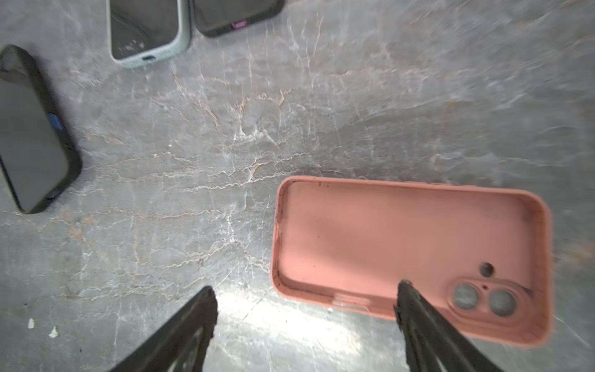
gap fingertips the black phone case at [65, 141]:
9.8 in
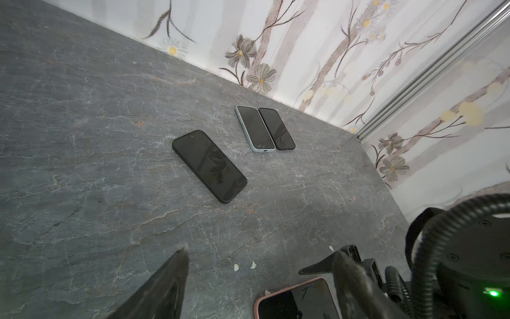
gap fingertips the pink soft-walled phone case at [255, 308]:
8.2 in
